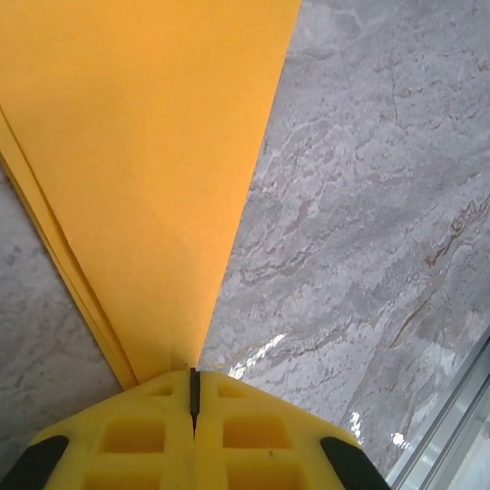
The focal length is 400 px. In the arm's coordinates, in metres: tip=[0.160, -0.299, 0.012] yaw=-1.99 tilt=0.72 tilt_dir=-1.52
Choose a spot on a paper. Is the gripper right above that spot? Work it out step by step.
Paper: at (142, 184)
Where the gripper would land: (185, 391)
Offset right in the picture ≈ -0.013 m
Offset up in the picture ≈ 0.049 m
Picture right, in the arm's axes = (cos(yaw), sin(yaw)) = (cos(-1.99), sin(-1.99)) = (-0.407, -0.913)
Picture up, in the arm's axes = (-sin(yaw), cos(yaw)) = (0.913, -0.407)
Move = offset right × picture right + offset up × picture up = -0.013 × (-0.407, -0.913) + 0.049 × (0.913, -0.407) = (0.050, -0.008) m
Target = tip + move = (0.160, -0.299) + (0.050, -0.008) = (0.210, -0.307) m
Distance to move = √(0.050² + (-0.008)²) = 0.051 m
Lined up (within 0.02 m)? 0.051 ≥ 0.02, so no
